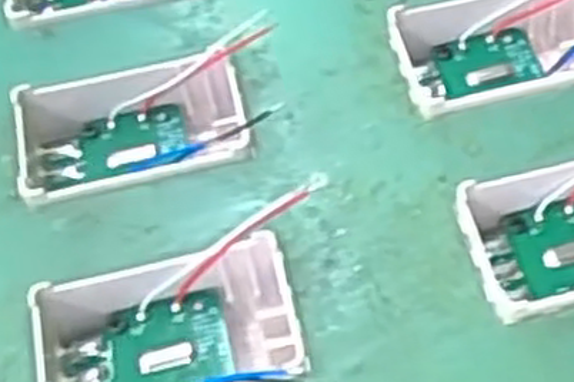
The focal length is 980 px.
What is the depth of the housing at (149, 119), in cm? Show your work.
Edges: (16, 186), (272, 109)
True size: about 3.9 cm
Size in pixels = sqrt((272 - 16)^2 + (186 - 109)^2) = 267 px
Distance = focal length * true size / size in pixels = 980 * 3.9 / 267 = 14.3 cm
